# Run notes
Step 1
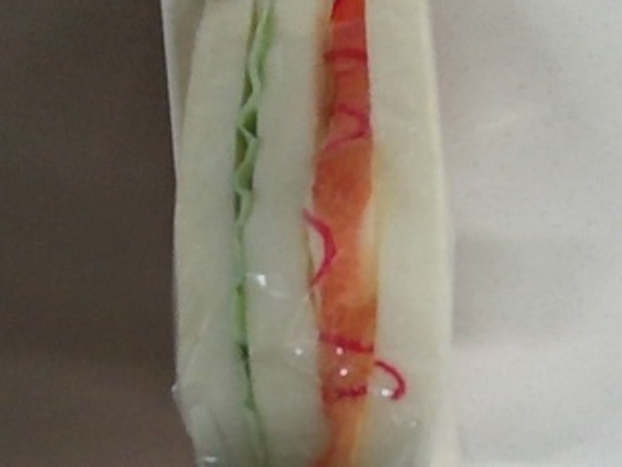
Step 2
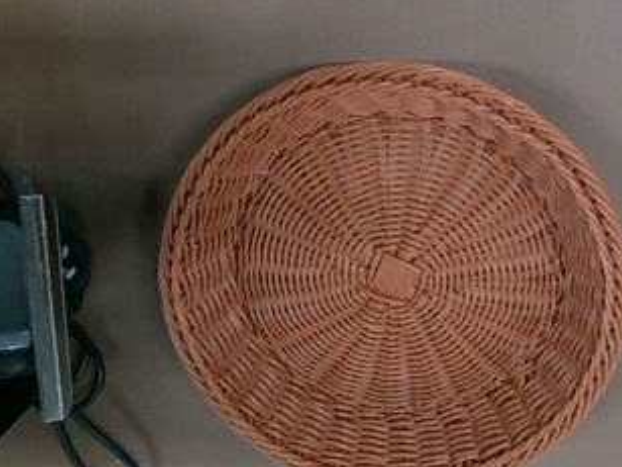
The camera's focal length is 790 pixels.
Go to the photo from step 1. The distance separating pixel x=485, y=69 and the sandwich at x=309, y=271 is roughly 79 millimeters.
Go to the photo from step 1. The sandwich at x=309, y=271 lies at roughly 140 millimeters from the camera.
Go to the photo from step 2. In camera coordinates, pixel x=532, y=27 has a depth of 461 millimeters.
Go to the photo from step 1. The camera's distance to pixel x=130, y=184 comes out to 220 millimeters.
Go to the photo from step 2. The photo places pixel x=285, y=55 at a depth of 500 millimeters.
